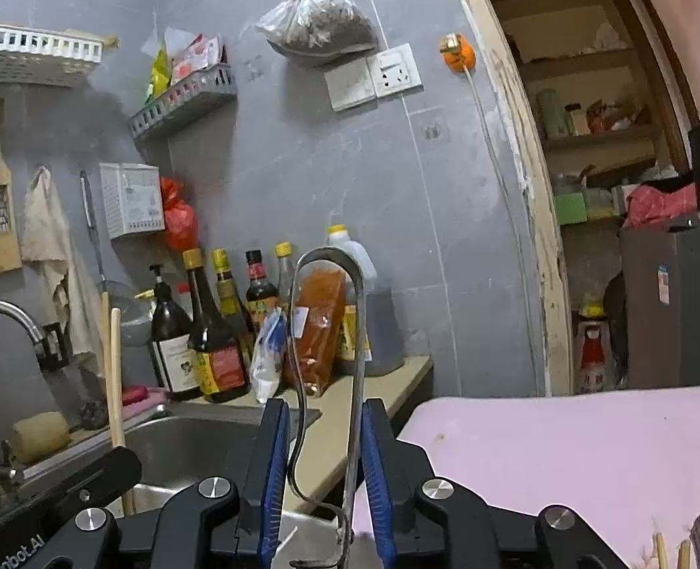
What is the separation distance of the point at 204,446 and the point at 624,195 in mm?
1793

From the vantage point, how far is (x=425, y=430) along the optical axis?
41.9 cm

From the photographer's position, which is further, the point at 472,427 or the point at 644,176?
the point at 644,176

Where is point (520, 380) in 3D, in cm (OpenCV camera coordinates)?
(29.9, 16.2, 64.9)

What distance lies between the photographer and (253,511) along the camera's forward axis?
7.1 cm

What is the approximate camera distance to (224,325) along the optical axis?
2.228ft

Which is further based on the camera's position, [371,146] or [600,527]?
[371,146]

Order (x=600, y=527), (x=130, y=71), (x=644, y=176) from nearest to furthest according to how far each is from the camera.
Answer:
(x=600, y=527) < (x=130, y=71) < (x=644, y=176)

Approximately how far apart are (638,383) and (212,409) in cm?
135.1

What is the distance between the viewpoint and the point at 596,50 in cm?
141.2

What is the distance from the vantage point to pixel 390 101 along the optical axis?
0.663 m

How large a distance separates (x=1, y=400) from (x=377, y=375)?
65.3 centimetres

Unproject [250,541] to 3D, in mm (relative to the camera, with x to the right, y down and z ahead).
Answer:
(-18, 48, 64)

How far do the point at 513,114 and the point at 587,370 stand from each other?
1198 mm

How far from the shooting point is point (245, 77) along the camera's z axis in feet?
2.555

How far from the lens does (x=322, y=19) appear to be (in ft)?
1.947

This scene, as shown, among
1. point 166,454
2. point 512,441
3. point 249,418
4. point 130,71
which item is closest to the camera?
point 512,441

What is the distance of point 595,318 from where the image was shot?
1515 mm

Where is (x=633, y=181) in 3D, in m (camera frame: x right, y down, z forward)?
(1.294, -0.478, 1.481)

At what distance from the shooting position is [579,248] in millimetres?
1688

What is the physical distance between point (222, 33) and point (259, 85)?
7.90 inches

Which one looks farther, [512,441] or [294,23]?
[294,23]

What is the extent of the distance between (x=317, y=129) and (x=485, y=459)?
62.8 cm
